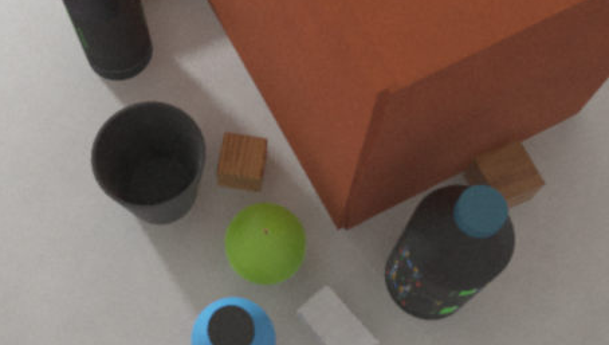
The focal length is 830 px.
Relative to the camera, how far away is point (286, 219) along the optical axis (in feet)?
2.140

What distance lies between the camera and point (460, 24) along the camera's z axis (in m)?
0.469

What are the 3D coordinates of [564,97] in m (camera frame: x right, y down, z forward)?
(0.203, -0.059, 0.670)

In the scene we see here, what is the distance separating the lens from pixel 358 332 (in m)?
0.658

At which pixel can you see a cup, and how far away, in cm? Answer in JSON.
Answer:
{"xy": [150, 160], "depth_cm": 71.8}

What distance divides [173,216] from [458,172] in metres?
0.244

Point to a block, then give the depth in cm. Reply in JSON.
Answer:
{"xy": [506, 173], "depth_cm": 68.8}

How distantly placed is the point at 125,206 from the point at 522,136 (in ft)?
1.115

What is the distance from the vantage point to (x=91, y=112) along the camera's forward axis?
2.411 feet

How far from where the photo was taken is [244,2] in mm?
640

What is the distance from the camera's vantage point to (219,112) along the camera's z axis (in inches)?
29.14

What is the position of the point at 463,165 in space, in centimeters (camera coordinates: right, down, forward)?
(13.2, -0.6, 71.1)

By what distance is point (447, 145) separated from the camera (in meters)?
0.620

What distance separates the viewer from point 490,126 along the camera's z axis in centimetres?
63.5
